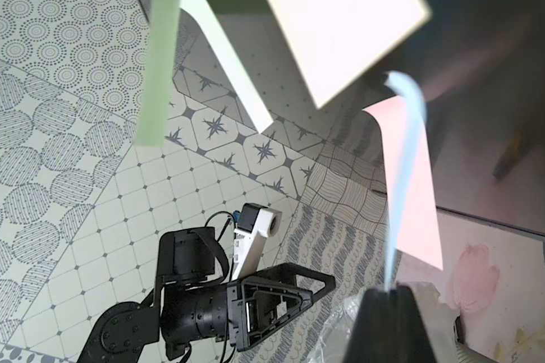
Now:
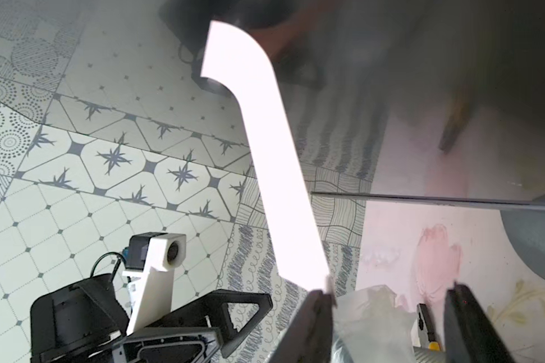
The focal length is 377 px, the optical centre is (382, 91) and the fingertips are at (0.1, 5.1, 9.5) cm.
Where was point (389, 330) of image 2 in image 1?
[435, 319]
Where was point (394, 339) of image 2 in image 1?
[440, 326]
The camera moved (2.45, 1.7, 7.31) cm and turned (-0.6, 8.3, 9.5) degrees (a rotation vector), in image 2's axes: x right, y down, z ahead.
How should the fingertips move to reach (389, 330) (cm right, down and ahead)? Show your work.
In image 1: (435, 319)
Lens distortion: small, but non-square pixels can throw off triangulation
Depth ≈ 27.0 cm
Right of the camera ≈ 0.5 cm
Down from the camera ≈ 16.0 cm
From the fingertips = (right, down, depth) - fingertips = (0.5, 16.0, 27.0) - (0.1, 5.1, 9.5) = (0.4, 10.9, 17.5) cm
Would the fingertips close on that exact spot? no
